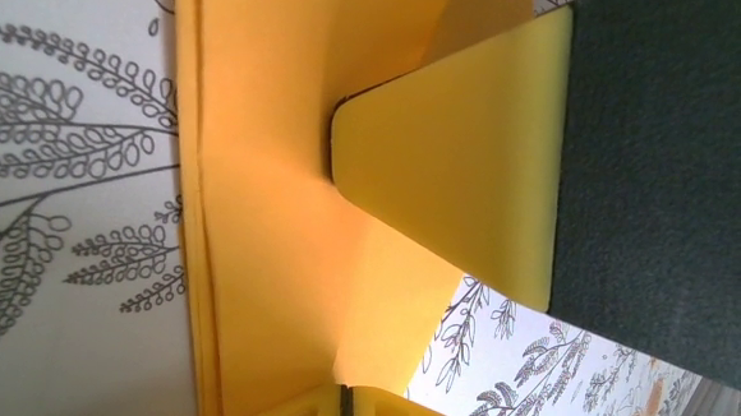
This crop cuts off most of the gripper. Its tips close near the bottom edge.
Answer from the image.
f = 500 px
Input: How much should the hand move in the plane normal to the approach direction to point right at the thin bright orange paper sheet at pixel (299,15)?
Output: 0.008 m to the left; 0.068 m up.
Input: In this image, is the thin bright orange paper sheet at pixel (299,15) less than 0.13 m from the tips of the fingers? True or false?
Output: True.
